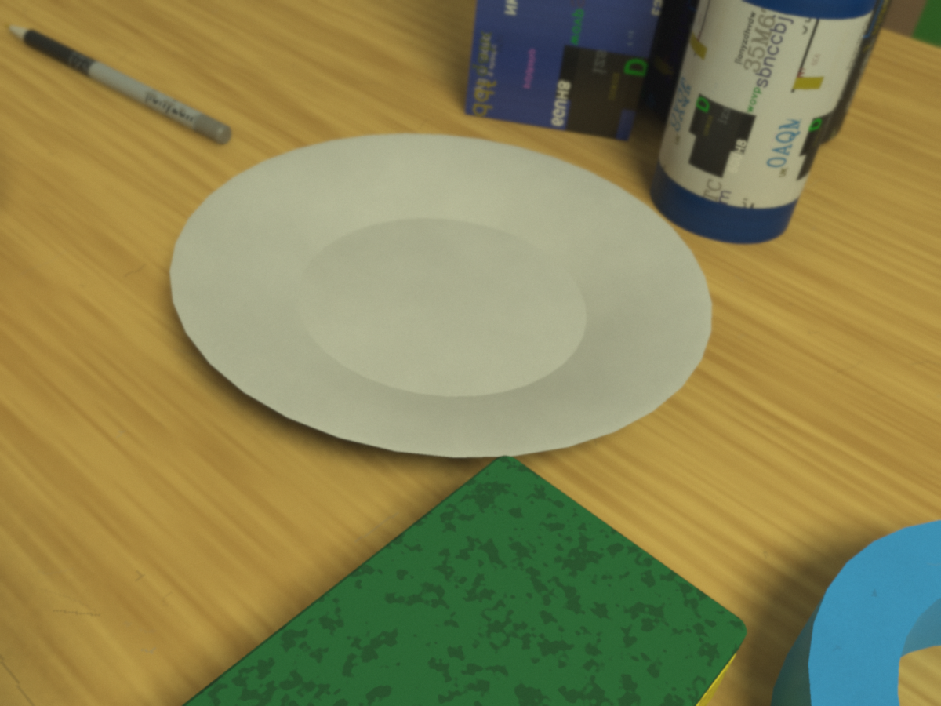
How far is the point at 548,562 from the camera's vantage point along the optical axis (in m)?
0.175

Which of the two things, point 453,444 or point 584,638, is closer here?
point 584,638

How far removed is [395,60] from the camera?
405 millimetres

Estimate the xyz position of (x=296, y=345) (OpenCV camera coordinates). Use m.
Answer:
(-0.046, -0.002, 0.241)

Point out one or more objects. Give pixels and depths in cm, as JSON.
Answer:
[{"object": "pen", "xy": [125, 85], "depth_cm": 34.7}]

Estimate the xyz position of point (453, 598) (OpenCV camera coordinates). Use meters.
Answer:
(-0.003, 0.045, 0.167)

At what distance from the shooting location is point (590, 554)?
0.178 m

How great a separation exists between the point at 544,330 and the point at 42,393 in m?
0.135

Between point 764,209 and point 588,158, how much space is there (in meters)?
0.075

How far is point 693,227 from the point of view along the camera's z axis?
0.318 metres

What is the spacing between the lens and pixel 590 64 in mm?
349

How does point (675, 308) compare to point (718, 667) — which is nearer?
point (718, 667)

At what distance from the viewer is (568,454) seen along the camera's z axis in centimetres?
23.2

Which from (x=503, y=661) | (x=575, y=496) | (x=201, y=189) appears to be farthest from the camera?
(x=201, y=189)

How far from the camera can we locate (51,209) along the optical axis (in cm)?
29.1

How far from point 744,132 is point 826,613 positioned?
169 mm

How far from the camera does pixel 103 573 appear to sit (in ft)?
0.629

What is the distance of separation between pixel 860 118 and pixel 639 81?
0.413 feet
